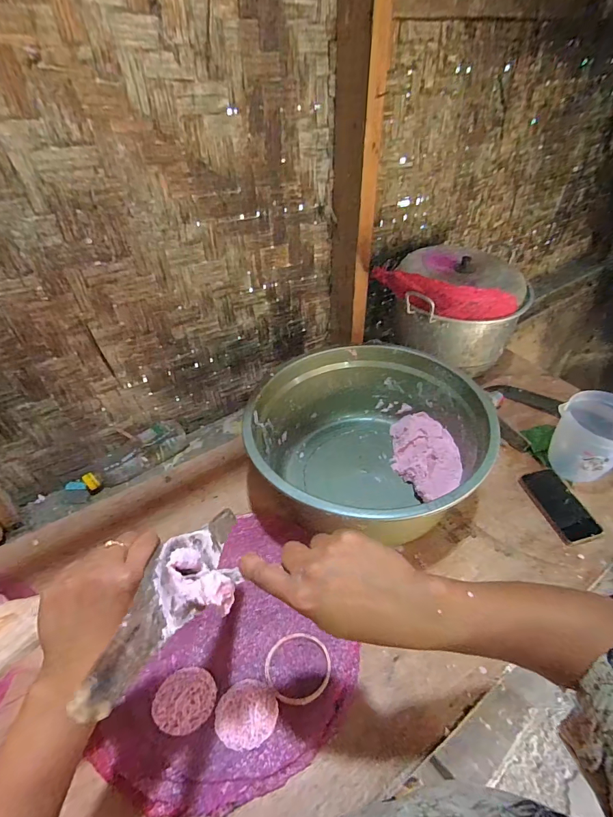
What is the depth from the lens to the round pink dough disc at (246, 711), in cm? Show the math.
Edge pixels: (247, 678), (247, 751)
Physical size across the view ≈ 9.3 cm
Size in the image = 751 - 678 = 73 px
Focal length ≈ 400 px
Distance = focal length * physical size / size in the image = 400 * 9.3 / 73 = 51.0 cm
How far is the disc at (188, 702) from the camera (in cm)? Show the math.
Edge pixels: (184, 668), (184, 736)
Physical size across the view ≈ 8.9 cm
Size in the image = 736 - 668 = 68 px
Distance = focal length * physical size / size in the image = 400 * 8.9 / 68 = 52.4 cm
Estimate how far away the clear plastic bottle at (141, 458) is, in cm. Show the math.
Edge pixels: (82, 481), (182, 426)
Physical size across the view ≈ 25.6 cm
Size in the image = sqrt((182 - 82)^2 + (481 - 426)^2) = 114 px
Distance = focal length * physical size / size in the image = 400 * 25.6 / 114 = 89.8 cm
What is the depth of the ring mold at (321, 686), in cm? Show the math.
Edge pixels: (296, 632), (296, 707)
Physical size across the view ≈ 10.3 cm
Size in the image = 707 - 632 = 75 px
Distance = focal length * physical size / size in the image = 400 * 10.3 / 75 = 54.9 cm
